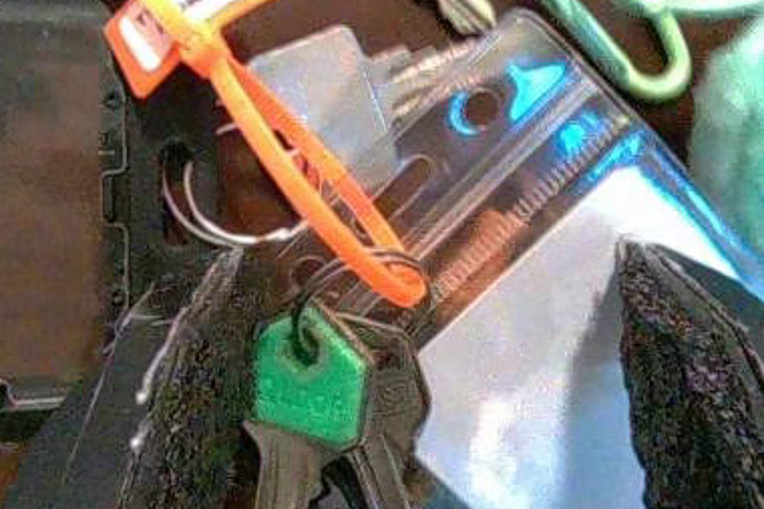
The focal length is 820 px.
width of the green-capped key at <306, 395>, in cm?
1.6 centimeters
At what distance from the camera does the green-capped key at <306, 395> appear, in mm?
109 millimeters
